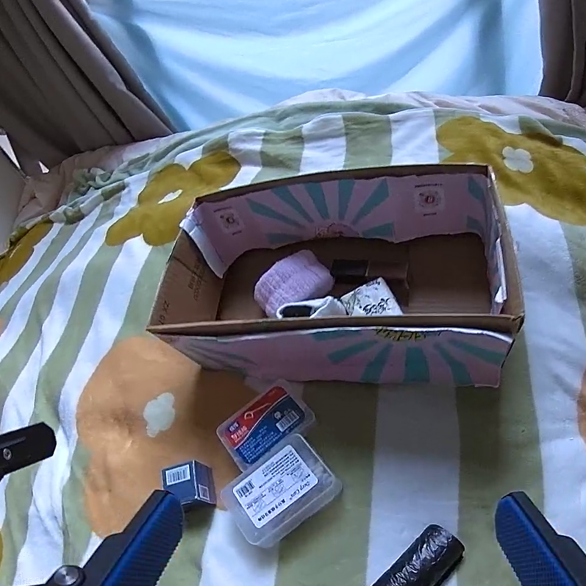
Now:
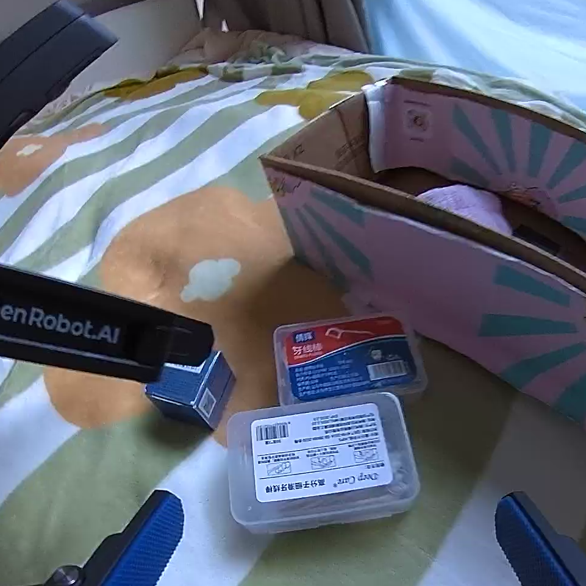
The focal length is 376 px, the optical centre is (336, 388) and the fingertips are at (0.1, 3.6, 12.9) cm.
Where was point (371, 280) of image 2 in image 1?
[254, 364]
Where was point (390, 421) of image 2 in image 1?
[302, 449]
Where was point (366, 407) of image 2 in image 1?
[285, 448]
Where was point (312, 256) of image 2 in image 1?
[212, 364]
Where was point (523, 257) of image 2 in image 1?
[320, 327]
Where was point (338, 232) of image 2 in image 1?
[217, 350]
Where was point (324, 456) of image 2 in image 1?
[277, 487]
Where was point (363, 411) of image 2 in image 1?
[285, 452]
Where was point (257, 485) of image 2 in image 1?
[253, 520]
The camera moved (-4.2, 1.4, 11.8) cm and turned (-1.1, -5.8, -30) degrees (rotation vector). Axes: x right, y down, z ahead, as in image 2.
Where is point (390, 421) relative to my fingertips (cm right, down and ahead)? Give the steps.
Same point in image 1: (302, 449)
Lens distortion: small
Corrected for the turn = (302, 449) rotated by (1.1, 5.8, 30) degrees = (315, 426)
Disparity in x = 315 - 390 = -75 px
Pixels from centre = 315 - 336 = -21 px
Depth = (focal length * move right - pixels from centre * move ahead) / disparity = (376 * (-4.2) - (-21) * 11.8) / (-75) = (-1579.2 - (-247.8)) / (-75) = -1331.4 / (-75) = 17.8 cm
Right of the camera = (x - centre x) * depth / focal length = (390 - 336) * 17.8 / 376 = 2.6 cm
Down from the camera = (y - centre y) * depth / focal length = (421 - 388) * 17.8 / 376 = 1.6 cm
Offset = (right, down, depth) - fingertips = (2.6, 1.6, 17.8) - (0.1, 3.6, 12.9) = (2.5, -2.0, 4.9) cm
Between the fingers? no
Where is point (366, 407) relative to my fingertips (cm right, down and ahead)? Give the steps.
Same point in image 1: (285, 448)
Lens distortion: small
Corrected for the turn = (285, 448) rotated by (1.1, 5.8, 30) degrees = (301, 417)
Disparity in x = 301 - 366 = -65 px
Pixels from centre = 301 - 336 = -35 px
Depth = (focal length * move right - pixels from centre * move ahead) / disparity = (376 * (-4.2) - (-35) * 11.8) / (-65) = (-1579.2 - (-413)) / (-65) = -1166.2 / (-65) = 17.9 cm
Right of the camera = (x - centre x) * depth / focal length = (366 - 336) * 17.9 / 376 = 1.4 cm
Down from the camera = (y - centre y) * depth / focal length = (407 - 388) * 17.9 / 376 = 0.9 cm
Offset = (right, down, depth) - fingertips = (1.4, 0.9, 17.9) - (0.1, 3.6, 12.9) = (1.3, -2.7, 5.0) cm
Between the fingers? no
